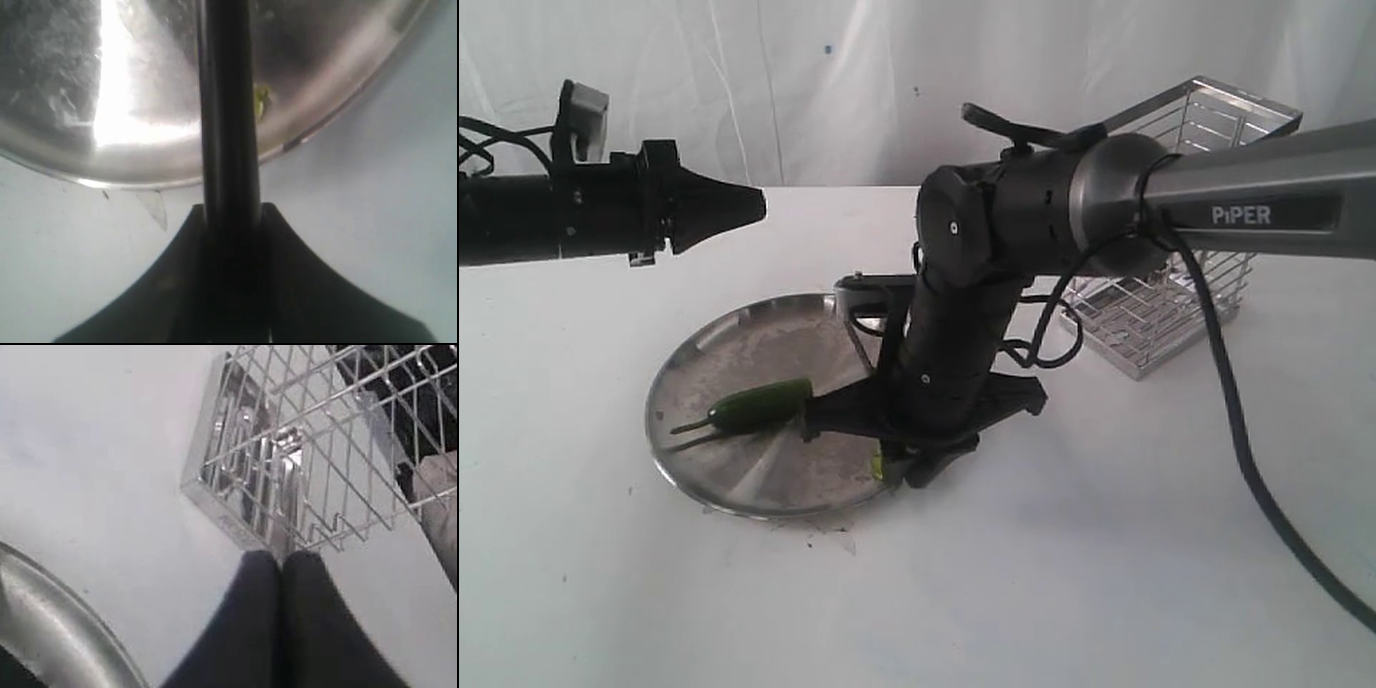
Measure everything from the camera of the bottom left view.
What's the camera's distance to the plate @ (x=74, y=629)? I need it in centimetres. Along the camera's viewing axis, the plate @ (x=74, y=629) is 32.2 centimetres out.
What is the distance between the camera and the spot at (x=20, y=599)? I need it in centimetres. From the look of it, the spot at (x=20, y=599) is 31.2 centimetres from the camera.
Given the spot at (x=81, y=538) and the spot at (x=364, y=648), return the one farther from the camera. In this photo, of the spot at (x=81, y=538) and the spot at (x=364, y=648), the more distant one is the spot at (x=81, y=538).
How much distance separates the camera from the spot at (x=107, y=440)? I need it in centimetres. Relative to the camera, the spot at (x=107, y=440) sits at a depth of 41.0 centimetres.
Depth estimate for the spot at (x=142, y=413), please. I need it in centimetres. The spot at (x=142, y=413) lies at roughly 44.9 centimetres from the camera.
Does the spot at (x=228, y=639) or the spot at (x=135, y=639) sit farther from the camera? Between the spot at (x=228, y=639) and the spot at (x=135, y=639), the object deeper in the scene is the spot at (x=135, y=639).
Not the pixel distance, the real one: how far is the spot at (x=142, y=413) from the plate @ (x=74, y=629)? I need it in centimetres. The distance separating the spot at (x=142, y=413) and the plate @ (x=74, y=629) is roughly 16.8 centimetres.
